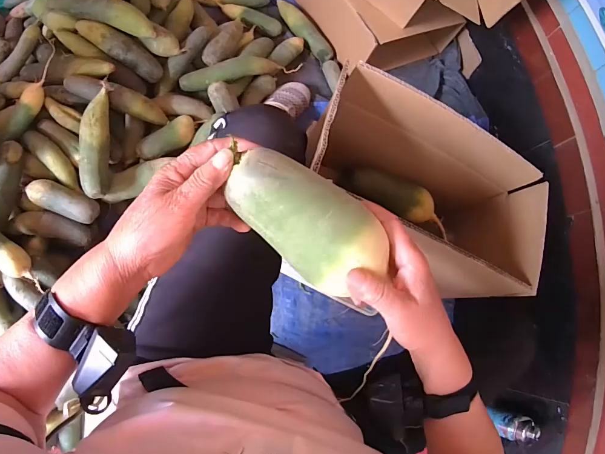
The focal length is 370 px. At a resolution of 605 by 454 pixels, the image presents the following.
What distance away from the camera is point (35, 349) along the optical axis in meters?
0.23

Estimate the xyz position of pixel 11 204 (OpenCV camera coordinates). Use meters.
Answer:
(-0.563, -0.043, 0.568)

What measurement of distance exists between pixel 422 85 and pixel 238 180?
96.0 centimetres

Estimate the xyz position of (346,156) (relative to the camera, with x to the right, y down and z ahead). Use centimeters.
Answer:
(8.6, -13.3, 70.6)

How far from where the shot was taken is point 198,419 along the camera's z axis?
24.6cm

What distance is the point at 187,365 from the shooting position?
0.37 m

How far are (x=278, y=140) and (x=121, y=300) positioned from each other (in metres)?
0.23

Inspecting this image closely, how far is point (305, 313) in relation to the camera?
0.81m

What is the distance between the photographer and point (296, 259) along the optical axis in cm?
27.4

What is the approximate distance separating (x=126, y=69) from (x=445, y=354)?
789 millimetres

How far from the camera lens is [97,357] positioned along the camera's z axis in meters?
0.23

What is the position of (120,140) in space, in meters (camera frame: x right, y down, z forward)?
(-0.369, -0.180, 0.689)

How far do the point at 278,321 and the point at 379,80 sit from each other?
0.55m

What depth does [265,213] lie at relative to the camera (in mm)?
264

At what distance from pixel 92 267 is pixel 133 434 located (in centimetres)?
12.8

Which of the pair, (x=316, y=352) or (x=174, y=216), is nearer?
(x=174, y=216)

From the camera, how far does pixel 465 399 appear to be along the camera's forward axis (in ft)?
0.93

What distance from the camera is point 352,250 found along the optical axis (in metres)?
0.27

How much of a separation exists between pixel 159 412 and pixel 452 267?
0.35 metres
